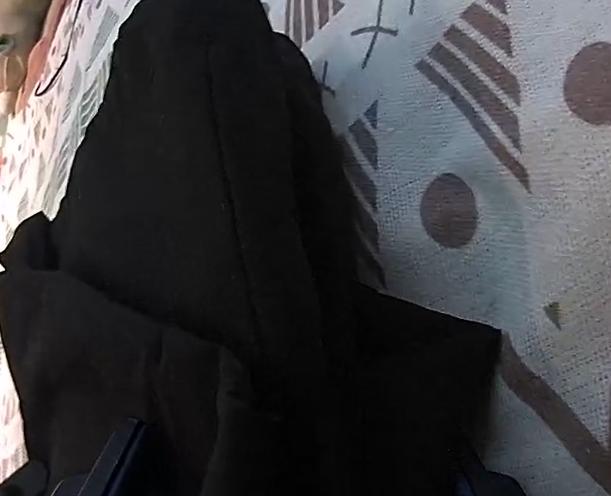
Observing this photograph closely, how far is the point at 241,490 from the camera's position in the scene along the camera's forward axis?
8.6 cm

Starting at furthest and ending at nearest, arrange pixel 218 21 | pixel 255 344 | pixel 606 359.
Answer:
pixel 218 21 > pixel 255 344 > pixel 606 359

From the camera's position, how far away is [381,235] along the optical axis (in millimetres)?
129

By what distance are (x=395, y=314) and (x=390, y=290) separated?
0.49 inches

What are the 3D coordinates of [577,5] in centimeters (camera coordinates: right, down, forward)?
(5.3, -4.8, 8.7)

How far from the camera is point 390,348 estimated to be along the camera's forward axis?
0.361ft

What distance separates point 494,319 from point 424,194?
0.034 metres

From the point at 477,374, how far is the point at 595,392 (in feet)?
0.082

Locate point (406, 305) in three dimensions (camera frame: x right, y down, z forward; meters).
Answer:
(0.021, 0.012, 0.112)

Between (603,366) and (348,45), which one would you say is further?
(348,45)

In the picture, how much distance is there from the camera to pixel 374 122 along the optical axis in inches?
5.38

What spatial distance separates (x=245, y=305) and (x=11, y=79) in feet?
4.074

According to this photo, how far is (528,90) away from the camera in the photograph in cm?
9.8

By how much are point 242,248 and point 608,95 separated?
0.076 meters

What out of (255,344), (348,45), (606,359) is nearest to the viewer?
(606,359)

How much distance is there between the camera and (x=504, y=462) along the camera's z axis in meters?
0.092

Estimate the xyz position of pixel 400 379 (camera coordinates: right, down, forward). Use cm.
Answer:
(1.9, 2.6, 10.3)

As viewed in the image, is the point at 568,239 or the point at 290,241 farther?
the point at 290,241

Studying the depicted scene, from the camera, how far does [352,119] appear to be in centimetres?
14.4

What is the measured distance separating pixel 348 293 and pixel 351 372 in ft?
0.061

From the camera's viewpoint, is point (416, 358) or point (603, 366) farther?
point (416, 358)

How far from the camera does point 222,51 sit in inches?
4.85

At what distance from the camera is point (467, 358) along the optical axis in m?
0.099
